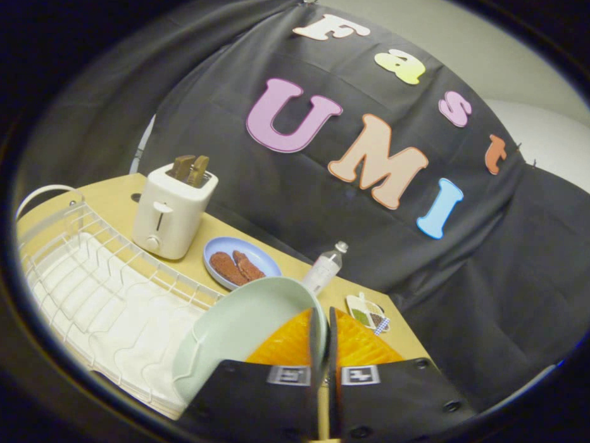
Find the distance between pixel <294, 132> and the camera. 719mm
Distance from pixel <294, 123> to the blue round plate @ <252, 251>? 549mm
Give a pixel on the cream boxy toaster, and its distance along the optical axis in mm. <172, 211>, 355mm
